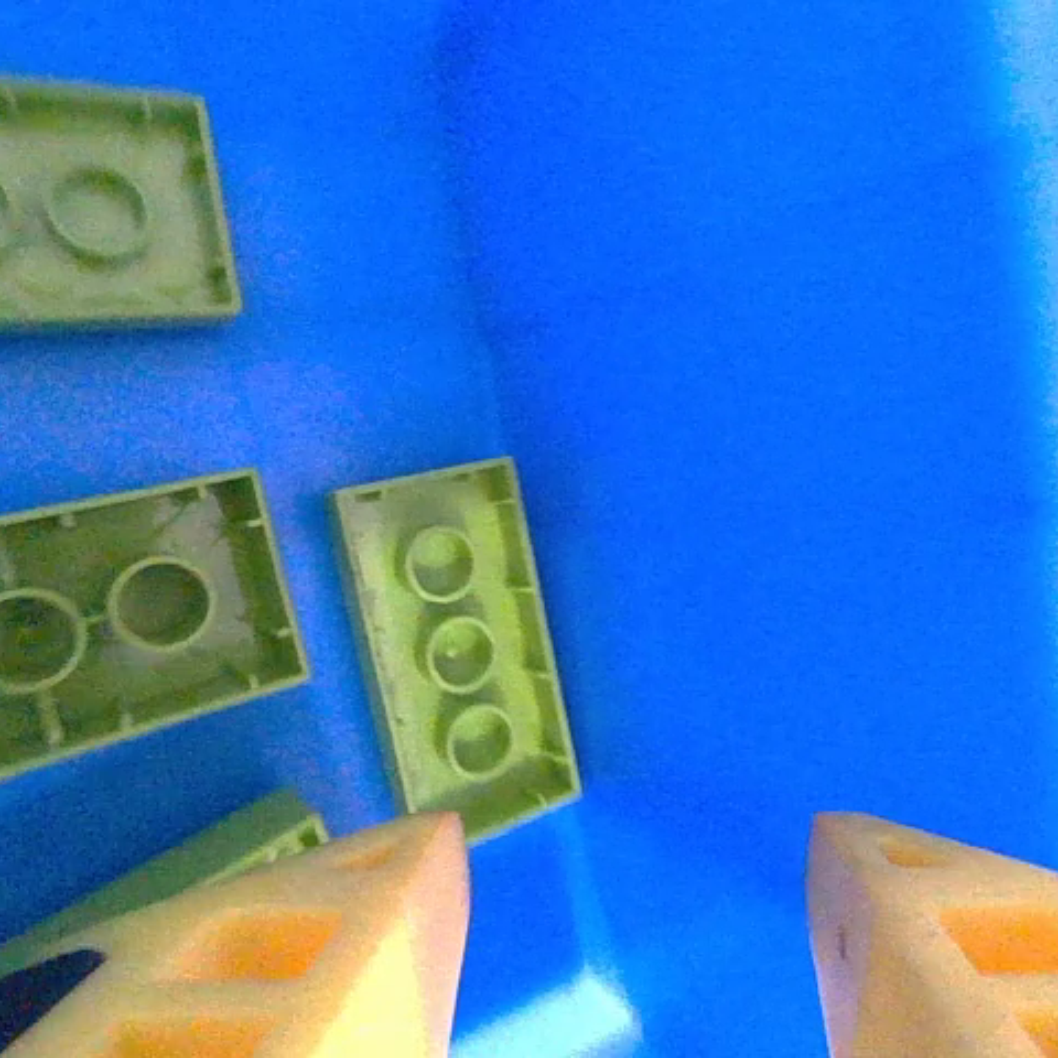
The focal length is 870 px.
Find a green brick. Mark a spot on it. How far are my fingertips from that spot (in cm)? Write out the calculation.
Where the fingertips would meet: pixel (636, 859), depth ~ 9.3 cm
Green brick: pixel (437, 556), depth ~ 15.5 cm
Forward = object depth - fingertip depth = 15.5 - 9.3 = 6.2 cm
Right of the fingertips ~ -3.5 cm
Down from the fingertips ~ -3.1 cm
Distance = sqrt(forward**2 + right**2 + down**2) = sqrt(6.2**2 + (-3.5)**2 + (-3.1)**2) = 7.8 cm
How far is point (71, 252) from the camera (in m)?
0.125
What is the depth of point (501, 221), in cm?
16.1
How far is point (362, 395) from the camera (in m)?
0.153
